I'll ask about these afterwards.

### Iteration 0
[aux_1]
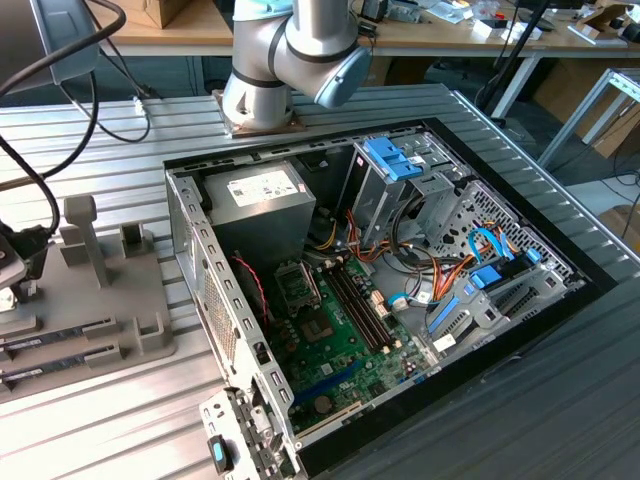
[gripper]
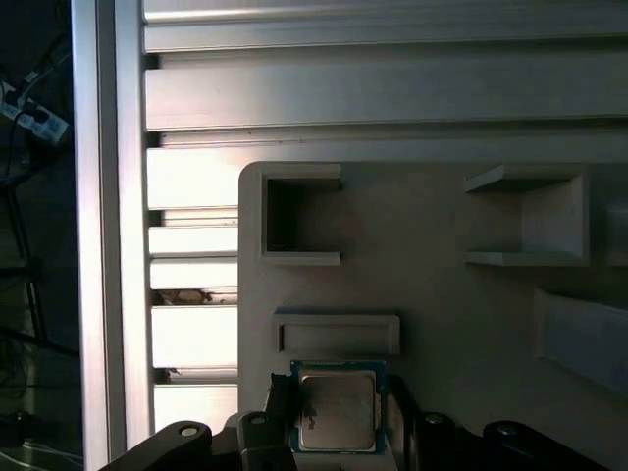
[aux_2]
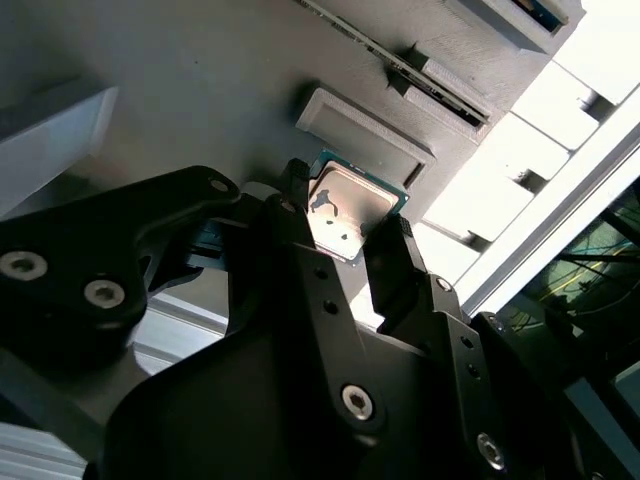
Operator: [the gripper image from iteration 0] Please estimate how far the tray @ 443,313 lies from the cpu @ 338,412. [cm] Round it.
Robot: 7cm.

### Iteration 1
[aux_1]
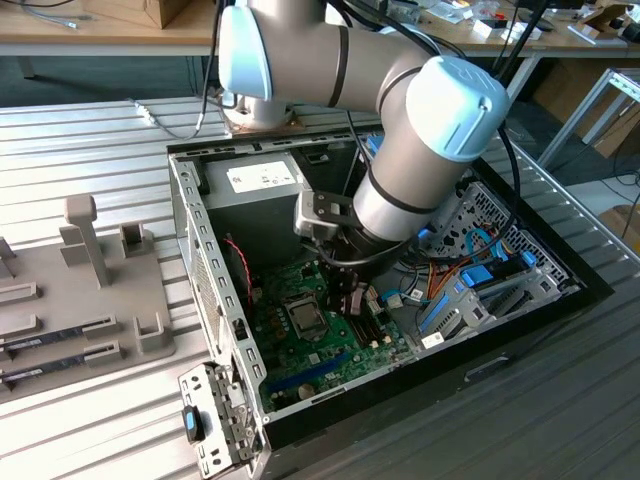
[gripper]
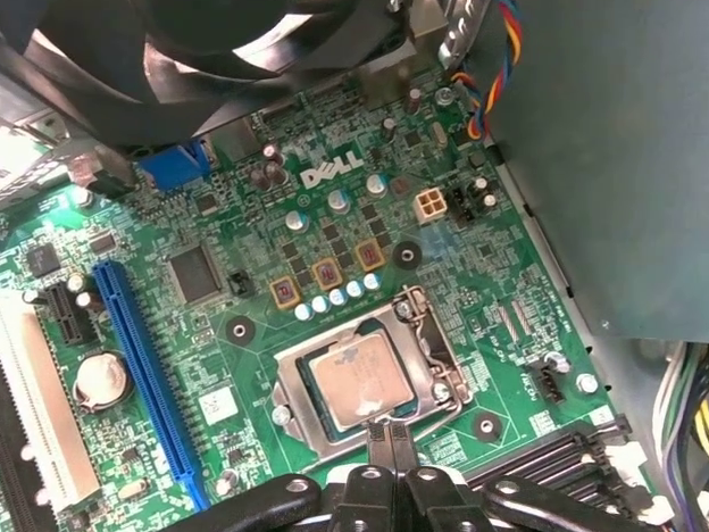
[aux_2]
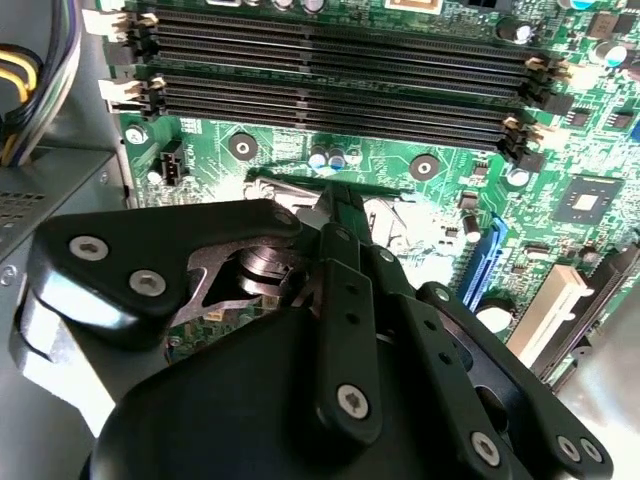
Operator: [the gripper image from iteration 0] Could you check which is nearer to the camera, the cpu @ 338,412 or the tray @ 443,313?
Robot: The cpu.
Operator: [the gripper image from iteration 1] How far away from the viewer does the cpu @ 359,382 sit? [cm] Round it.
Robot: 18cm.
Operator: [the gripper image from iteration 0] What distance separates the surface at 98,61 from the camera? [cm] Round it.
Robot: 19cm.
